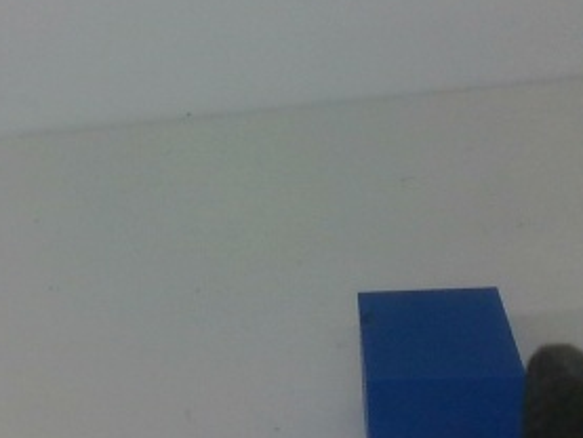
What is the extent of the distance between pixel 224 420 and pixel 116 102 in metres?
0.318

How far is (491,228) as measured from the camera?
1.613 ft

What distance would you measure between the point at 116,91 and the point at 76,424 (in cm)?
30.3

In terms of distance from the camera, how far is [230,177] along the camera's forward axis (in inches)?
22.45

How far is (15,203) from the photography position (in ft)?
1.860

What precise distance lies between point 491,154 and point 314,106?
0.139m

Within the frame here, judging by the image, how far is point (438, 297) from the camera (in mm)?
350

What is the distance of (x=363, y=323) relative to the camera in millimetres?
343

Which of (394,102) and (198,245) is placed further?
(394,102)

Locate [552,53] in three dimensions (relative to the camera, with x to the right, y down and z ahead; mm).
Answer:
(171, -109, 639)

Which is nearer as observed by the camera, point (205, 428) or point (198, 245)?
point (205, 428)

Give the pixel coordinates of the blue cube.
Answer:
(438, 384)

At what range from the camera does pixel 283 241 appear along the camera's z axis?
19.69 inches

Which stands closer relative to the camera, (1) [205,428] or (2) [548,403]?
(2) [548,403]

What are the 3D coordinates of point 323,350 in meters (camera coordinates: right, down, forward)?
(0.013, 0.057, 0.417)

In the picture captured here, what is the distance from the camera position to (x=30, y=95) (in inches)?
25.05

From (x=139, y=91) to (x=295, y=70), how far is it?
106 mm

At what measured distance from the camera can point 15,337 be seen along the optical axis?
0.445m
